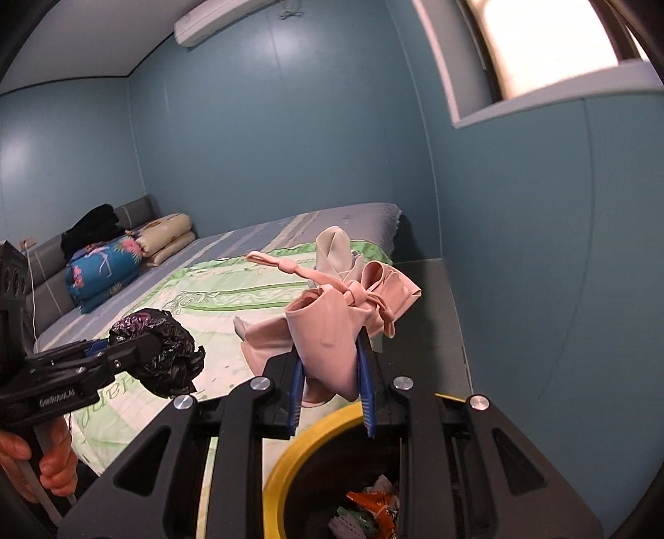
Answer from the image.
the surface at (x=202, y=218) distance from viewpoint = 2.08 m.
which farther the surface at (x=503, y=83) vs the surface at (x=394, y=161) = The surface at (x=394, y=161).
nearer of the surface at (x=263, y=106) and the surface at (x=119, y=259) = The surface at (x=119, y=259).
